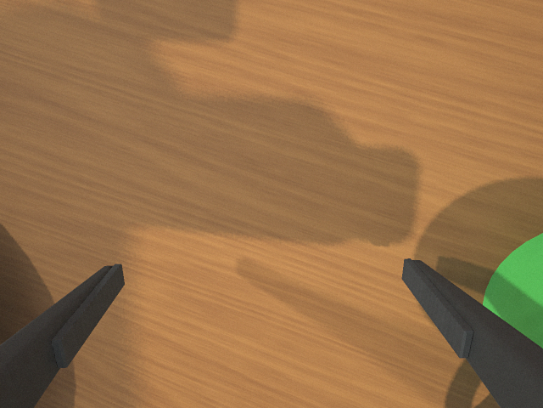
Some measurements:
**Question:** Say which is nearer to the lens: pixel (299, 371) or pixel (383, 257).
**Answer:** pixel (383, 257)

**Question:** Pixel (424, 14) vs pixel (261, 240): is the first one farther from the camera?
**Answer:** no

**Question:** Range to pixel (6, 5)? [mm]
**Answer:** 150 millimeters

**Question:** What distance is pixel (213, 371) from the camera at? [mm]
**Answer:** 180 millimeters

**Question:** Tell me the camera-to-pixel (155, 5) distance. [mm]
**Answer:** 138 millimeters

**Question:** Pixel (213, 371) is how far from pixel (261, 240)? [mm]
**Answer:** 77 millimeters

